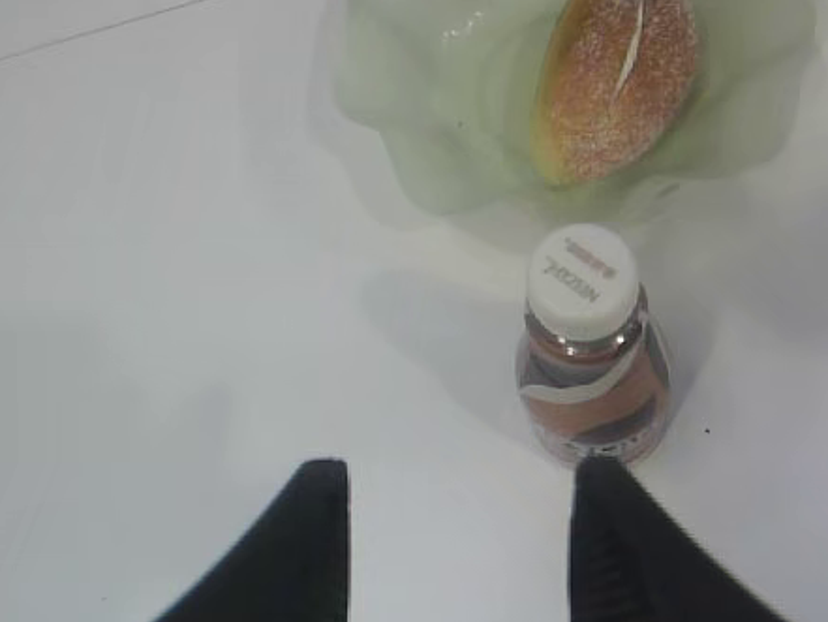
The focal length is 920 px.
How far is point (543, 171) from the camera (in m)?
0.43
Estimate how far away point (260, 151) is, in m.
0.50
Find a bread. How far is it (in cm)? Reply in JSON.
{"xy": [620, 62], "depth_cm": 40.2}
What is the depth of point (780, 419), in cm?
39.4
